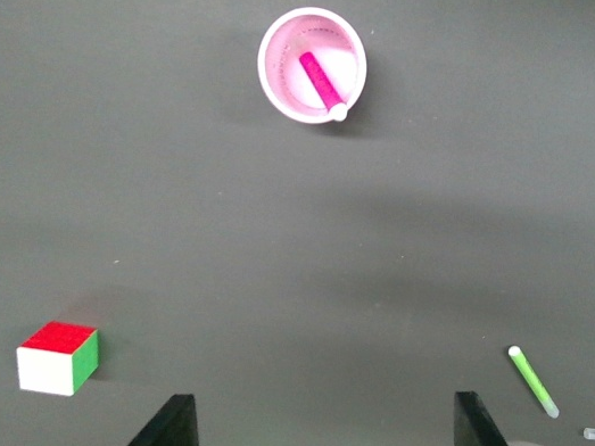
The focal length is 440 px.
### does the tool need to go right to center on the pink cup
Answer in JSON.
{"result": false}

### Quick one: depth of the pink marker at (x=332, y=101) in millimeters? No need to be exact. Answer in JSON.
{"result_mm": 386}

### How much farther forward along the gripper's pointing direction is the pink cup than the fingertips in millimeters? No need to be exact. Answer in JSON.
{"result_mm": 282}

